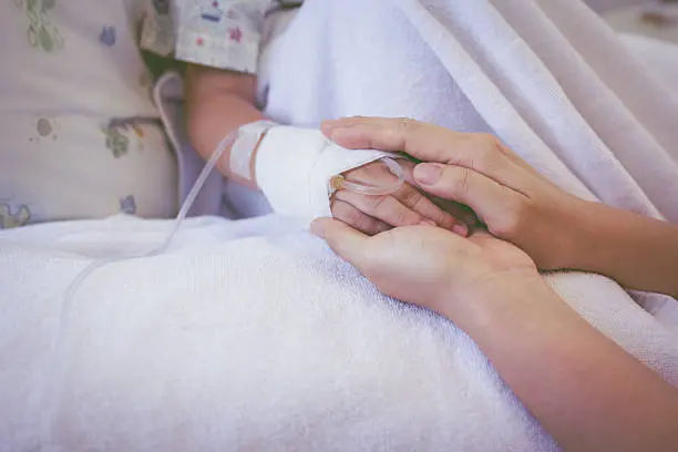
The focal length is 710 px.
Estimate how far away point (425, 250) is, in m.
0.360
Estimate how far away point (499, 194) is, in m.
0.381
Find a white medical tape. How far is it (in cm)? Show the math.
Position in the image: (247, 147)
Edges: (235, 174), (259, 121)
Apparent span = sqrt((259 - 235)**2 + (174 - 121)**2) = 58 px
Real span ~ 3.9 cm
Distance = focal length * real span / apparent span = 710 * 3.9 / 58 = 47.7 cm
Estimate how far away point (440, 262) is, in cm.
35.6
